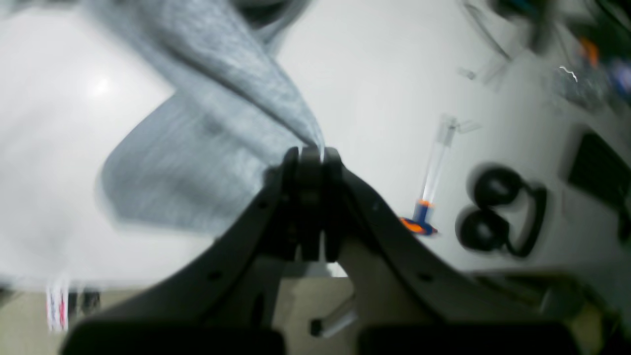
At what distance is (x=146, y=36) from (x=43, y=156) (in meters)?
0.141

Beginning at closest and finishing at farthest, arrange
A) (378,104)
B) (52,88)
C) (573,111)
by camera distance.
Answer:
1. (52,88)
2. (378,104)
3. (573,111)

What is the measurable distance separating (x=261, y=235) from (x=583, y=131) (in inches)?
29.24

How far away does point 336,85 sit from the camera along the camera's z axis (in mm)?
329

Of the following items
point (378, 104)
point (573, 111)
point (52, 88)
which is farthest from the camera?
point (573, 111)

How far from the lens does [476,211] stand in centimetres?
46.2

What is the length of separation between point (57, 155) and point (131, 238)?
0.325ft

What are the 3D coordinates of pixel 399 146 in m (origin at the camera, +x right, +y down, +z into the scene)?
(0.118, -0.045, 0.382)

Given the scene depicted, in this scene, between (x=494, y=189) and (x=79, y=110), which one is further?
(x=494, y=189)

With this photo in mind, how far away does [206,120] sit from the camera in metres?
0.266

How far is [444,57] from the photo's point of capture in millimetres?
383

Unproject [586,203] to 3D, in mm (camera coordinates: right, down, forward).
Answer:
(597, 57, 588)

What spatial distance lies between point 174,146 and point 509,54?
1.665 ft

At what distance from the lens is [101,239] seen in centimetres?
26.3

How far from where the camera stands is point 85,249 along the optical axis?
10.18 inches

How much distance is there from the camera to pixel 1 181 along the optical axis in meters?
0.228

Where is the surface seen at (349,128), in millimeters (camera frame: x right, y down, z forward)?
(42, -63, 346)

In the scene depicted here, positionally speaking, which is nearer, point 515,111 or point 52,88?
point 52,88

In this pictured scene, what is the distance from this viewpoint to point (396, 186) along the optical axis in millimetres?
392

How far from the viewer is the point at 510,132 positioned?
0.465m

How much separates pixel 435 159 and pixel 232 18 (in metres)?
0.328

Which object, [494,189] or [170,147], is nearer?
[170,147]

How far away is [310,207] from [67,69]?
27.6 cm
